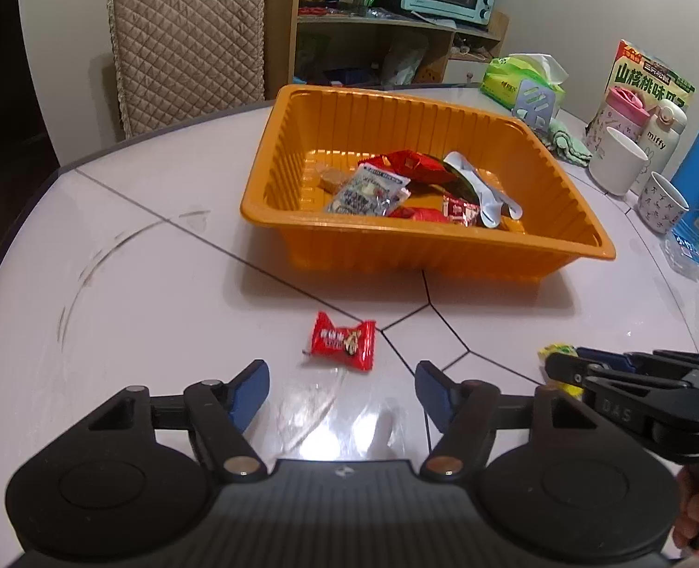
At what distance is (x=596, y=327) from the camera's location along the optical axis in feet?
0.833

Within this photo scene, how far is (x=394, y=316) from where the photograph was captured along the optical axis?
0.777 feet

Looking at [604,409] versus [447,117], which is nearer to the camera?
[604,409]

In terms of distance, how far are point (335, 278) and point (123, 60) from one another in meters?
0.888

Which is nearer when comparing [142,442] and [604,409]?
[142,442]

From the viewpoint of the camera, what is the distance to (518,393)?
0.210 metres

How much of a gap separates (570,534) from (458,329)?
20.6 centimetres

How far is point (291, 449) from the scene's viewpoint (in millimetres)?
174

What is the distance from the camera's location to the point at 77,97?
2.463ft

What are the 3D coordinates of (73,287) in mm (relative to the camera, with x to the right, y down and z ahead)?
(-220, 3, 212)

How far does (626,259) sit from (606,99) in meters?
0.339

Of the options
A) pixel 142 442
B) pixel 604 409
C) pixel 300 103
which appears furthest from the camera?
pixel 300 103

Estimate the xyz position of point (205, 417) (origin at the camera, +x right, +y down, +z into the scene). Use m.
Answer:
(-0.036, 0.033, 0.076)

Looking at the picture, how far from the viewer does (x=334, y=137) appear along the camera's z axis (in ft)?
1.116

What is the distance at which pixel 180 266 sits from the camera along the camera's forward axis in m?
0.239

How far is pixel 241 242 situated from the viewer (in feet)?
0.852

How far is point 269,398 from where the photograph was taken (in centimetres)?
19.0

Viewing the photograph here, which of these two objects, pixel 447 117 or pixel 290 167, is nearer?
pixel 290 167

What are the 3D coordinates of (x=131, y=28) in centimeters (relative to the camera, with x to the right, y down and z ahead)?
(-55.3, -65.0, 56.1)

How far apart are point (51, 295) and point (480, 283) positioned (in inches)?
13.90

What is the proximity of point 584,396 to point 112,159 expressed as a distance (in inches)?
18.85

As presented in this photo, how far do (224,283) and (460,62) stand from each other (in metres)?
1.267

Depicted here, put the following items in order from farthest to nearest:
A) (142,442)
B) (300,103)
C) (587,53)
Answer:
1. (587,53)
2. (300,103)
3. (142,442)
